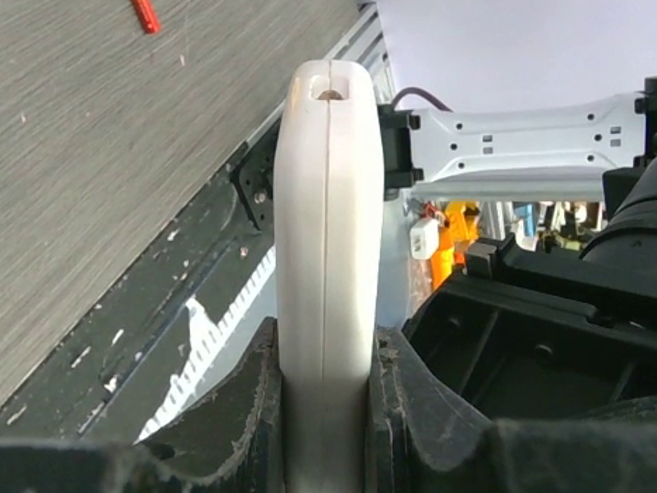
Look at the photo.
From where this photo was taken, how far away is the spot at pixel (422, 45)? 84.6 centimeters.
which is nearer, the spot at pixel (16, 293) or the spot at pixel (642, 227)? The spot at pixel (642, 227).
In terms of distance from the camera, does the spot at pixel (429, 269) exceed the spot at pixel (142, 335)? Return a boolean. True
